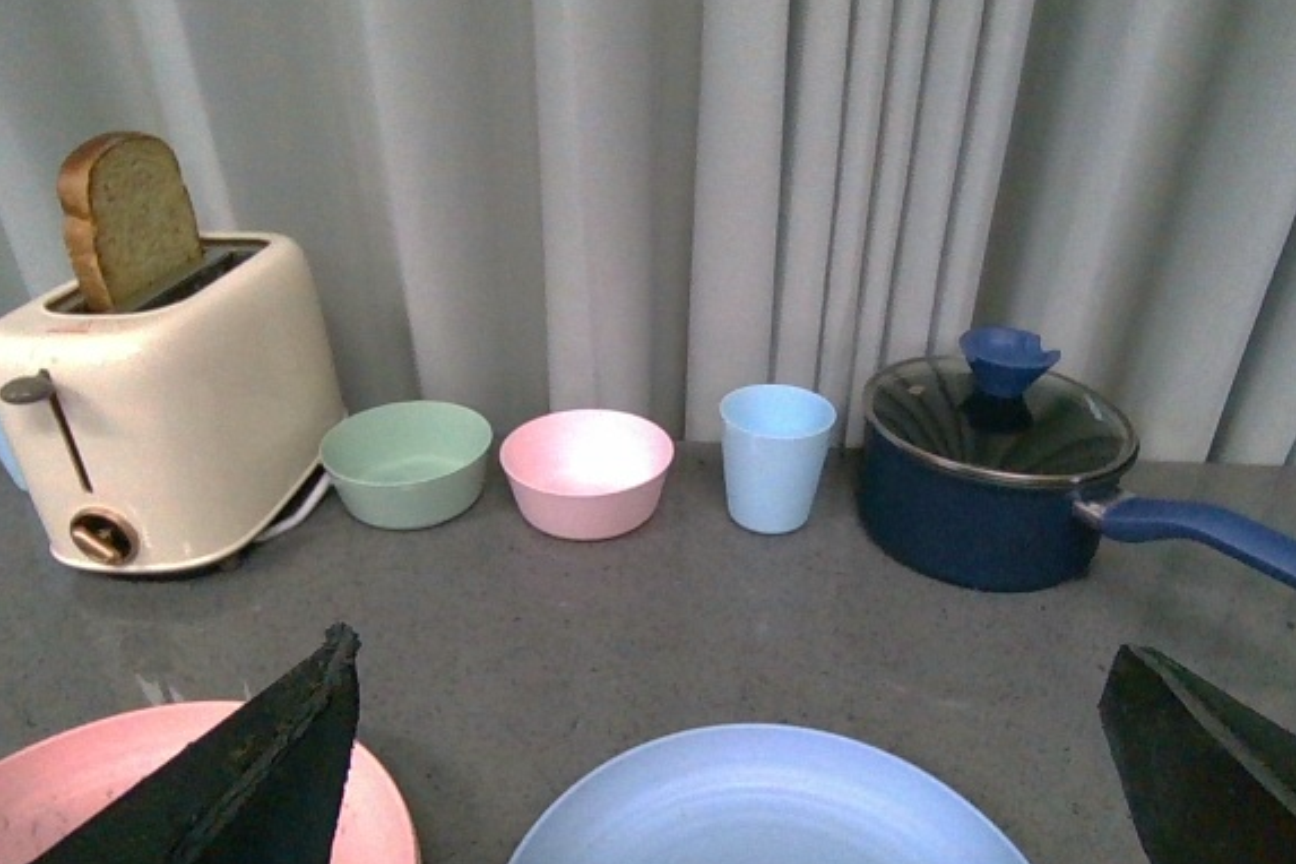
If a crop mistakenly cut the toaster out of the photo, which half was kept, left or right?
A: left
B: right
B
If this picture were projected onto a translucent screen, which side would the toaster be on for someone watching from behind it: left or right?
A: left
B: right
B
